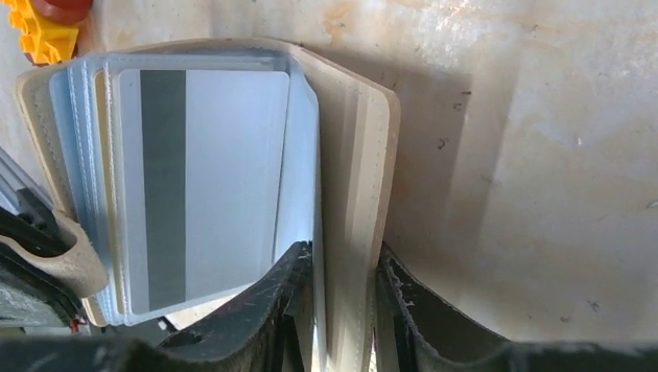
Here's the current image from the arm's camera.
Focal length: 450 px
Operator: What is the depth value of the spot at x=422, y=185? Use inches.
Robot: 5.2 inches
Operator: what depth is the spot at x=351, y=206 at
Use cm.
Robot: 12.7 centimeters
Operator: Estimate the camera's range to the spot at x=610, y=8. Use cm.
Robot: 8.7 centimeters
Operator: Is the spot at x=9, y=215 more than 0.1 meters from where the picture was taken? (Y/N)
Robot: Y
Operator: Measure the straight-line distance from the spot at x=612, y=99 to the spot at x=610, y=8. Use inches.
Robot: 0.7 inches
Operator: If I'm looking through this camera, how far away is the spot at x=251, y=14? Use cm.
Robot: 16.6 centimeters
